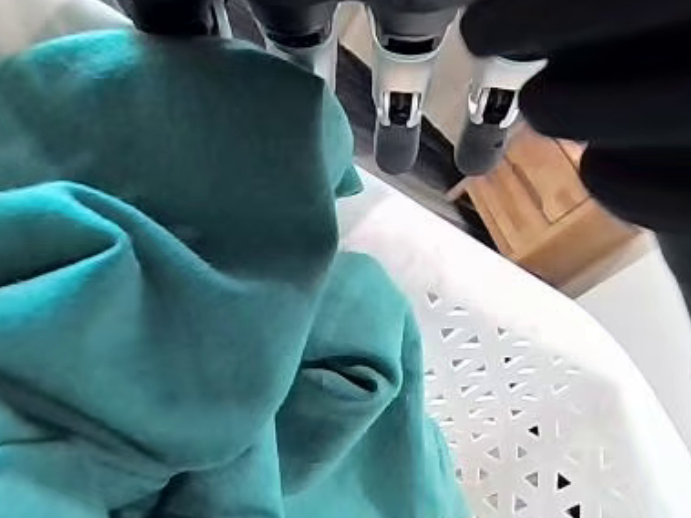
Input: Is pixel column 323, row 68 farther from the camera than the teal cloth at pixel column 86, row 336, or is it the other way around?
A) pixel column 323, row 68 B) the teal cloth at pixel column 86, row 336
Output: A
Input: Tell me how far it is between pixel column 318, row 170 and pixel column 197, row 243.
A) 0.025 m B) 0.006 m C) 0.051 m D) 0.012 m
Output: A
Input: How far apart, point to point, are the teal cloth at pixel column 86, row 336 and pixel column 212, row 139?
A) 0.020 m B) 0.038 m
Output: B
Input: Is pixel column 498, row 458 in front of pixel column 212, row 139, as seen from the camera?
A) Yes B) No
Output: B
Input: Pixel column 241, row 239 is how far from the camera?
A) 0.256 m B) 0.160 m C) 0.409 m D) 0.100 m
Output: D
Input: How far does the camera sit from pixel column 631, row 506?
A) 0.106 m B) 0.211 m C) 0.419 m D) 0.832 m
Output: B
